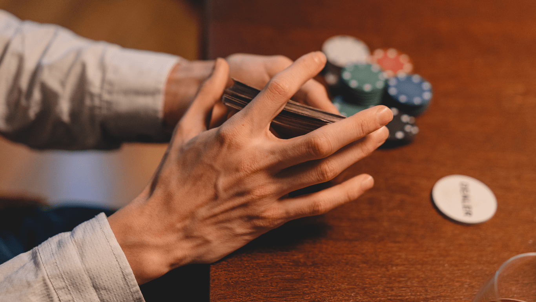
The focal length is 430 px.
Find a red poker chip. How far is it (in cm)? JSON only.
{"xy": [392, 61], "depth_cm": 41.6}
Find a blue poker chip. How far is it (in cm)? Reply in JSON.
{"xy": [409, 93], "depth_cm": 37.2}
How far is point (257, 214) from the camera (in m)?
0.279
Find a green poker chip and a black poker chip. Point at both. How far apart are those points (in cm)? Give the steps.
Green poker chip: at (363, 83), depth ≈ 36.9 cm
Black poker chip: at (400, 129), depth ≈ 35.1 cm
Difference in the image plane ≈ 4.9 cm
Depth difference = 36.9 − 35.1 = 1.8 cm
Distance = √(difference in the image plane² + depth difference²) = √(4.9² + 1.8²) = 5.2 cm
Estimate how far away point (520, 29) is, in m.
0.456
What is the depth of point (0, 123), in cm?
37.7
